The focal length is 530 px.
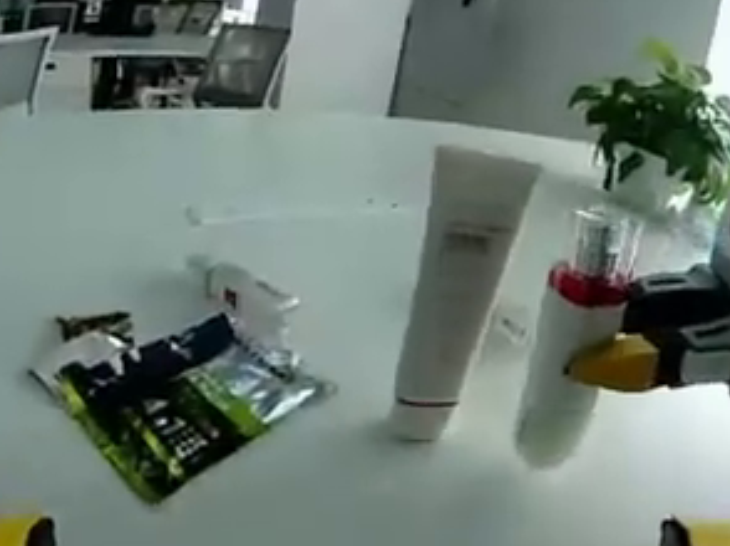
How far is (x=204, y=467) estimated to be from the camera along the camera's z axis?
0.900 ft

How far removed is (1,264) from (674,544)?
1.751ft

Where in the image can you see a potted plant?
(666, 135)

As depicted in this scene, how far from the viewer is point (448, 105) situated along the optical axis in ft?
11.387

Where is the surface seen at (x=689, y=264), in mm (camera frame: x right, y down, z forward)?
(540, -19, 755)

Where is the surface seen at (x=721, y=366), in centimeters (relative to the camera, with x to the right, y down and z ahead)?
(20.0, 5.0, 24.1)

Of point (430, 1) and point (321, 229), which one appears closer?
point (321, 229)

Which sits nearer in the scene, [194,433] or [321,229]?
[194,433]

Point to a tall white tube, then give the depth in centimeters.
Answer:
(458,291), 27.6 centimeters

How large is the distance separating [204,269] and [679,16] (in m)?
2.733

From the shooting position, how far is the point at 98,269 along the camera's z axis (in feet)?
1.441

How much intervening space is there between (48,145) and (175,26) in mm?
3069

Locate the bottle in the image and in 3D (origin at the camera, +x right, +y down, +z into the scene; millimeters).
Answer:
(574, 346), at (111, 38, 260)

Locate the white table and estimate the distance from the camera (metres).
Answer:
[8,291], 0.381 metres

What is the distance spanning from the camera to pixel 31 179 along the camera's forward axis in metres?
0.601

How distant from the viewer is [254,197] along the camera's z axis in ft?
2.123

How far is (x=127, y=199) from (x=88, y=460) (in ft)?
1.320

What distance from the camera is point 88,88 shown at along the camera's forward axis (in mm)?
2032

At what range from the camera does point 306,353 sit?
0.389 m

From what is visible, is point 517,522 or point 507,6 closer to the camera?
point 517,522

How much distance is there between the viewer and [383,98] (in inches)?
124.80
